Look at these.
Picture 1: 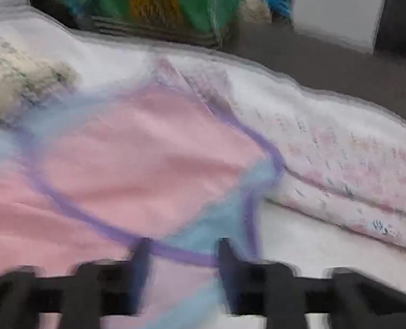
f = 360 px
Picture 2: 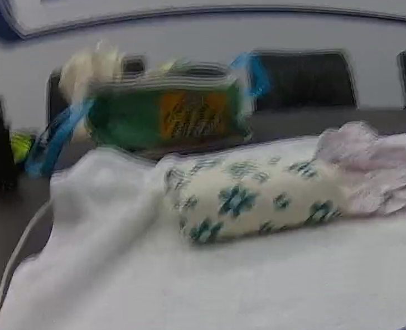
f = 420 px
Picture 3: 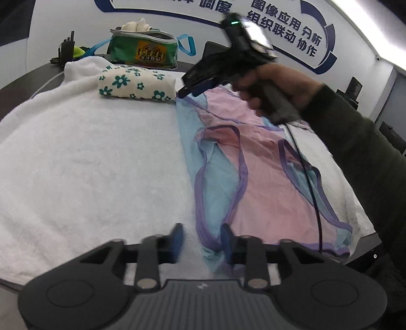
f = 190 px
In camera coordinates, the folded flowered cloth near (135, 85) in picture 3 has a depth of 31.9 cm.
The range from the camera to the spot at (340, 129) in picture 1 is 41.7 cm.
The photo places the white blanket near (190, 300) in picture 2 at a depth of 30.4 cm.
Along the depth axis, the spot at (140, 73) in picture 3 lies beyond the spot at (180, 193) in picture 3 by 12.6 cm.
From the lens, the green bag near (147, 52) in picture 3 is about 57.2 cm away.
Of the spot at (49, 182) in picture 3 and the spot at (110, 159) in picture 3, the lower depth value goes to the spot at (49, 182) in picture 3.
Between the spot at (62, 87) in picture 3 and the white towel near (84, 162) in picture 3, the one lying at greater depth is the spot at (62, 87) in picture 3.
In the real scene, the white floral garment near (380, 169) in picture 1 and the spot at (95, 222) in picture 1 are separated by 28.6 cm, point to point.
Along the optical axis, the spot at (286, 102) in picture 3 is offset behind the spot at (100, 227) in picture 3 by 7.4 cm.
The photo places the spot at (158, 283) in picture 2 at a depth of 33.3 cm.
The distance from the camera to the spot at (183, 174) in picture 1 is 32.6 cm.
